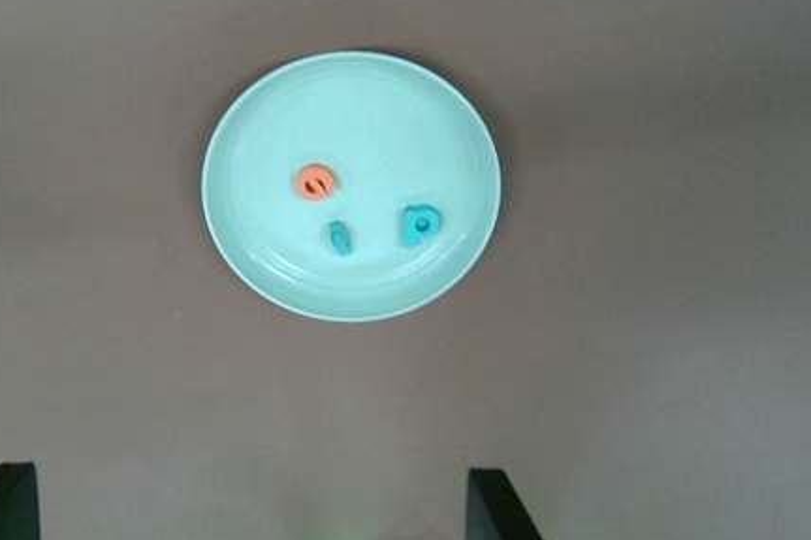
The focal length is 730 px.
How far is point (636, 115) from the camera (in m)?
0.47
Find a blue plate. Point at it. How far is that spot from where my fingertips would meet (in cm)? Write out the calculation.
Where the fingertips would meet: at (259, 484), depth ≈ 16.4 cm
Blue plate: at (360, 253), depth ≈ 52.9 cm
Forward = object depth − fingertip depth = 52.9 − 16.4 = 36.5 cm
Right of the fingertips ≈ 4.9 cm
Down from the fingertips ≈ -3.5 cm
Total distance = √(forward² + right² + down²) = √(36.5² + 4.9² + (-3.5)²) = 37.0 cm
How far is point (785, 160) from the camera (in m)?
0.48
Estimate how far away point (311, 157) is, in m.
0.50
